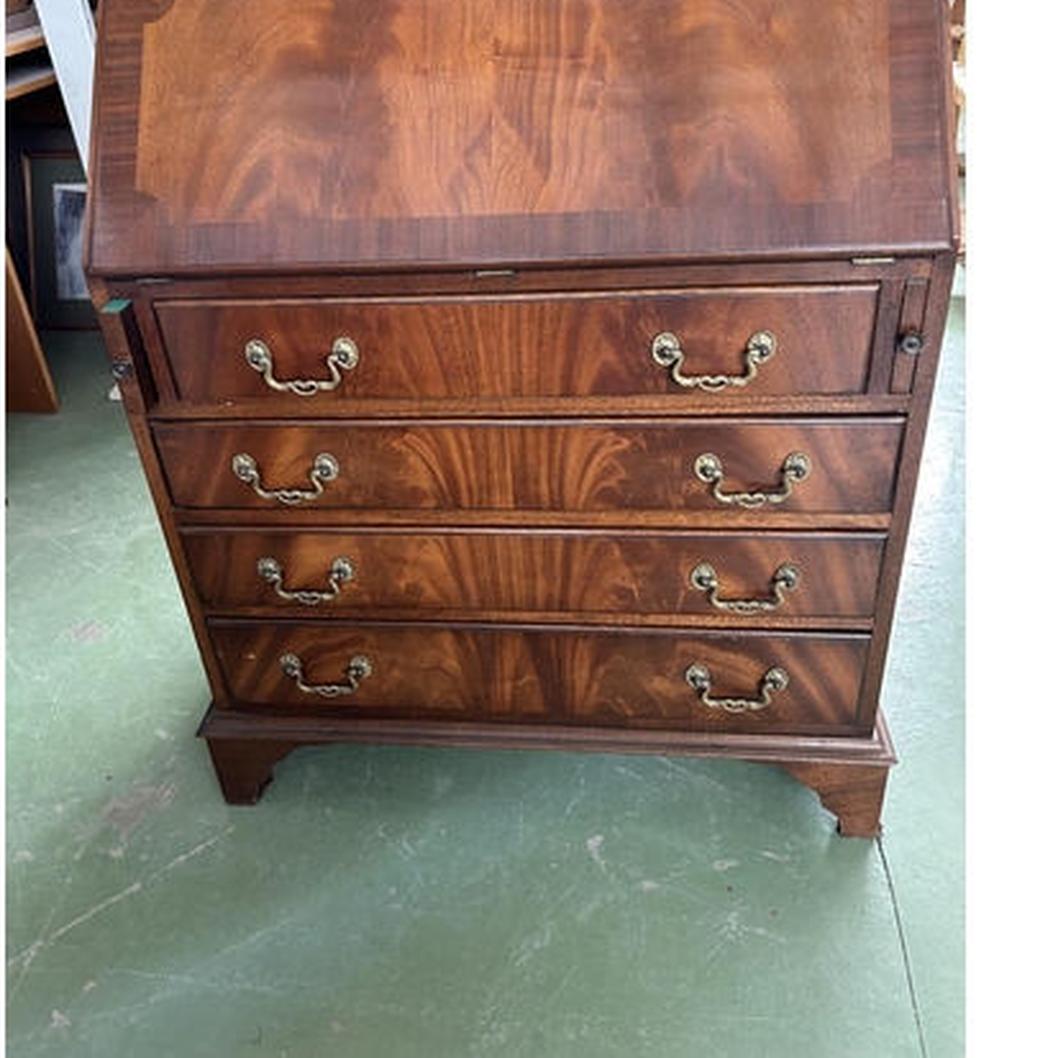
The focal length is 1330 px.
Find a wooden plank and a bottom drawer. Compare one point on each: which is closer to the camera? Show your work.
Wooden plank: at (24, 354), depth ≈ 240.5 cm
Bottom drawer: at (544, 677), depth ≈ 144.9 cm
Compare the depths: 144.9 < 240.5
Answer: bottom drawer
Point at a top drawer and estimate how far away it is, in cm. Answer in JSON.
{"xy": [521, 347], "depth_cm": 123.7}
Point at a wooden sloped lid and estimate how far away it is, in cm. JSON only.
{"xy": [526, 80], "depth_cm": 120.4}
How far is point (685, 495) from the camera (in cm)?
130.1
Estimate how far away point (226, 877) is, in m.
1.505
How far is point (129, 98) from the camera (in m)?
1.248
